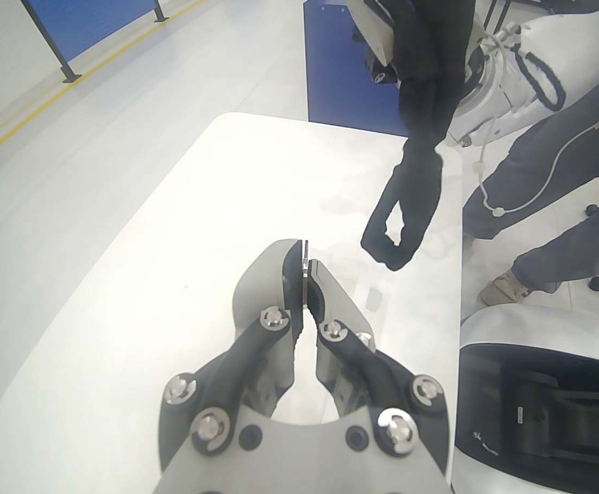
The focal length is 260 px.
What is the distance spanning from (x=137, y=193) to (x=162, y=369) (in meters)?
1.456

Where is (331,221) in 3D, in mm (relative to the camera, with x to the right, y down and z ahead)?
(58, -47, 469)

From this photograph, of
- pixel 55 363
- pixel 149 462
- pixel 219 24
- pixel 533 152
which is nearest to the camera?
pixel 149 462

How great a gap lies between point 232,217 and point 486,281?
1.103 metres

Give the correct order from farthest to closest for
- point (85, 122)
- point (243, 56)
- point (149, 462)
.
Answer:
point (243, 56) → point (85, 122) → point (149, 462)

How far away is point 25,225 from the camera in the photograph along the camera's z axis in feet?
4.719

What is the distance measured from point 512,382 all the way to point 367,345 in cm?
84.9

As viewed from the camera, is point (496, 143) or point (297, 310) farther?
point (496, 143)

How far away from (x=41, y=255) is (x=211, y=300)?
1521mm

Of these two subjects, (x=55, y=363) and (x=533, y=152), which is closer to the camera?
(x=55, y=363)

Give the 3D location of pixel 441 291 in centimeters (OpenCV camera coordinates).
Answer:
(21.7, 6.8, 38.1)

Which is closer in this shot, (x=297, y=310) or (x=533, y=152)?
(x=297, y=310)

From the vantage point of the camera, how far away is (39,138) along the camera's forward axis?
76.24 inches

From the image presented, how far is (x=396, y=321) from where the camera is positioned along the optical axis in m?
0.361

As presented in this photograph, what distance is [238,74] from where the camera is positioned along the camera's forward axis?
2199mm

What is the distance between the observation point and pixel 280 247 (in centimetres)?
12.9

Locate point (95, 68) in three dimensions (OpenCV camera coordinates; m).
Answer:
(-2.068, -1.813, 2.572)

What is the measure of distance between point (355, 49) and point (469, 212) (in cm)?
71.7

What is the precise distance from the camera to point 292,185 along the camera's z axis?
1.730 ft

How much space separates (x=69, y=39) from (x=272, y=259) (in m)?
3.628

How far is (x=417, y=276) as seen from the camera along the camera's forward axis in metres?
0.398

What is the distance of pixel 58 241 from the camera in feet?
4.434

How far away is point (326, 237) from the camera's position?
45.1cm
